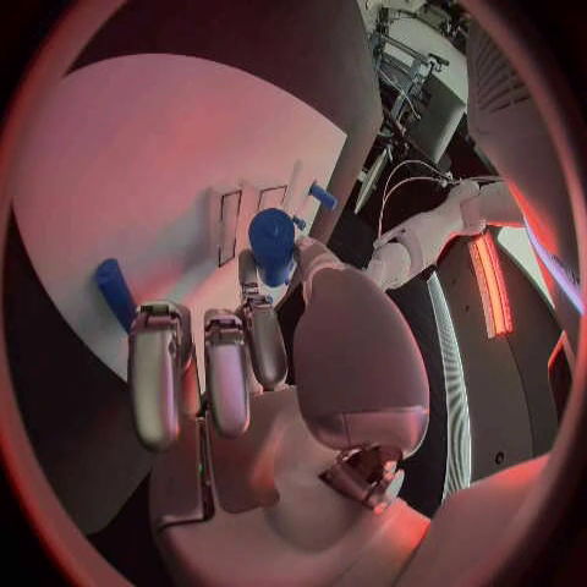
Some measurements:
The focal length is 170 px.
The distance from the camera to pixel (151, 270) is 3.4 in.
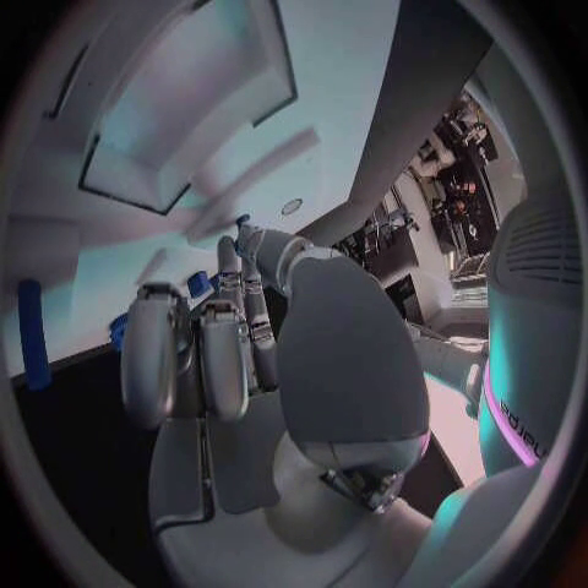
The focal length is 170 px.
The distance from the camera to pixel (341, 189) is 7.3 in.
